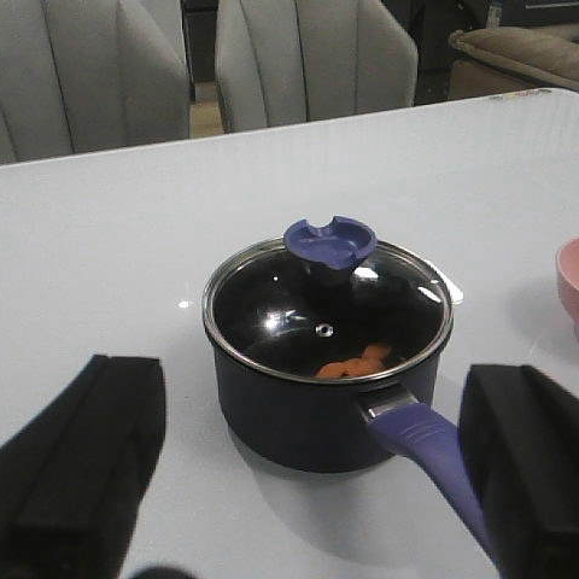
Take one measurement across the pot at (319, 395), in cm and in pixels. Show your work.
True size: about 14.7 cm
Edges: (220, 407), (435, 376)
Size in the image = sqrt((435 - 220)^2 + (407 - 376)^2) = 217 px
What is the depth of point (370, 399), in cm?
33.9
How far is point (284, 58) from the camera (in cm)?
134.6
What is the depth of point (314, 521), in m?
0.36
